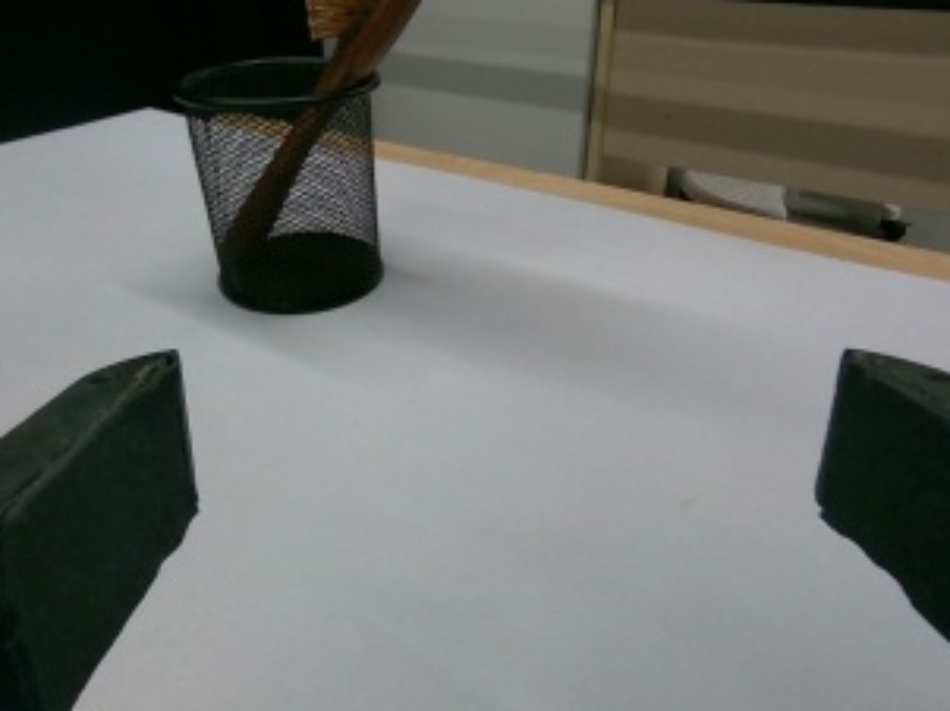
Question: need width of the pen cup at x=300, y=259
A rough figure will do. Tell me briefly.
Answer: Looks like 74mm.

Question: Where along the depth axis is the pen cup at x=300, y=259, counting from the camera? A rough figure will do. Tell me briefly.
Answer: 306mm, roughly.

